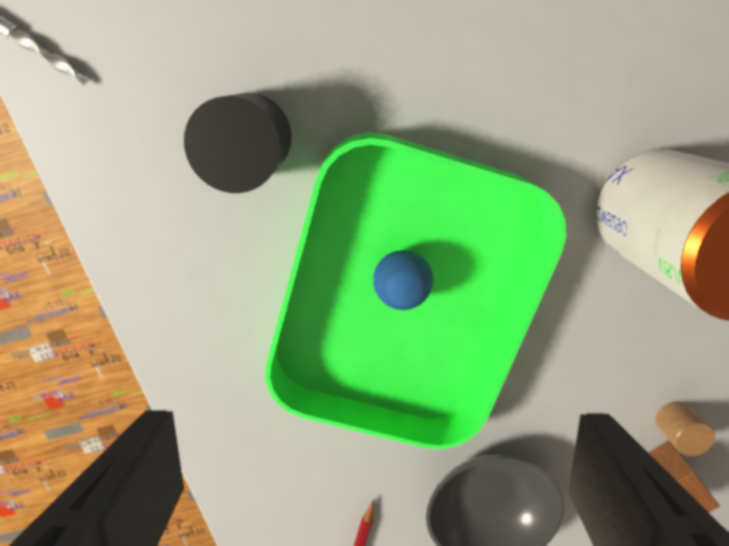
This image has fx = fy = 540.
1. sideways + vertical offset from gripper axis to the cylinder at (237, 142)
7.5 centimeters left and 3.2 centimeters up should do it.
2. What is the remaining forward travel for the fingers to reach the cylinder at (237, 142)?
I'd say 21.5 centimeters.
3. Estimate the left/right move needed to align the gripper with the bowl at (495, 505).
10.1 centimeters right, approximately.
4. Estimate the sideways and vertical offset of the block at (683, 474) from the gripper's line of sight.
Shift it 22.9 centimeters right and 21.1 centimeters down.
5. side-to-side offset of the drill bit at (46, 55) from fingertips
It's 19.6 centimeters left.
6. Would moving the gripper 50 centimeters in its pointing direction leave it still before the tray at (436, 343)?
no
7. Would you say the ball at (403, 280) is left or right of the gripper?
Confirmed: right.
8. Is the can at (672, 222) positioned less than 10 centimeters from the arm's fingertips?
no
